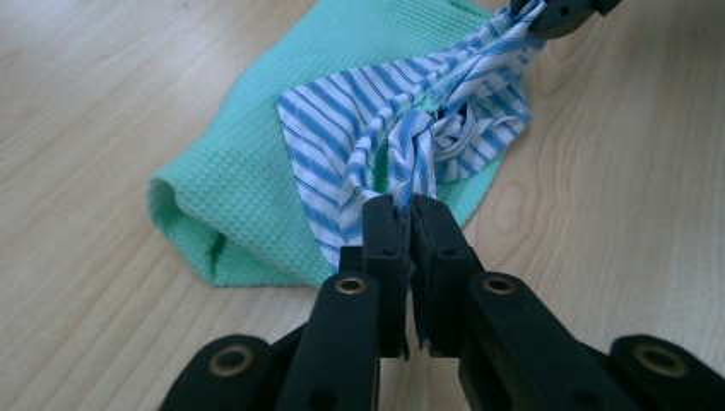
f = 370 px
Who's farther from the camera here, the point at [414, 28] or the striped cloth at pixel [402, 129]?
1. the point at [414, 28]
2. the striped cloth at pixel [402, 129]
1.
Who's farther from the camera here, the point at [282, 298] or the point at [48, 153]?
1. the point at [48, 153]
2. the point at [282, 298]
1.
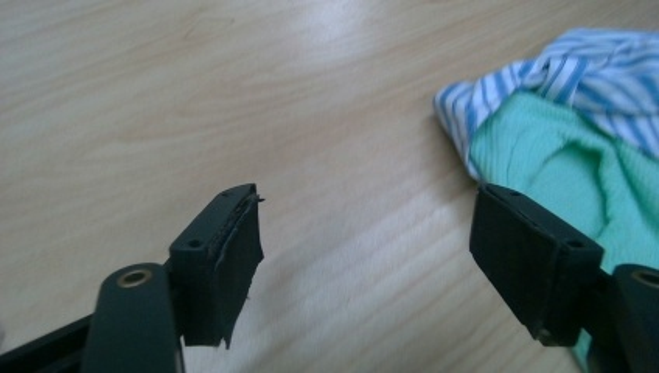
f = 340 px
Who's farther from the camera here, the point at [404, 196] or the point at [373, 38]?
1. the point at [404, 196]
2. the point at [373, 38]
2.
Who's farther from the camera here, the point at [319, 22] or the collar at pixel [574, 76]?
1. the collar at pixel [574, 76]
2. the point at [319, 22]
2.
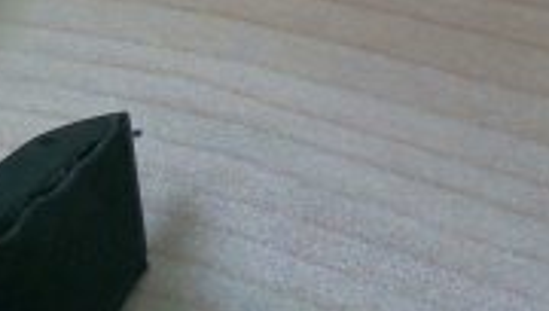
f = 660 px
Who's farther from the camera here, the point at [498, 211] or the point at [77, 80]?
1. the point at [77, 80]
2. the point at [498, 211]
1.
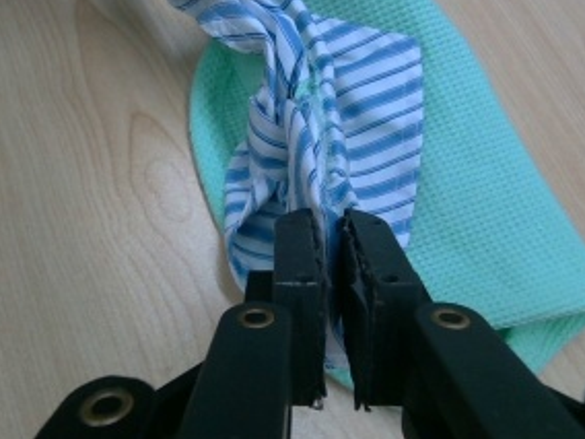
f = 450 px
Who's farther from the camera here, the mint-green waffle-weave cloth at pixel [483, 196] or the point at [110, 266]?
1. the mint-green waffle-weave cloth at pixel [483, 196]
2. the point at [110, 266]
1.
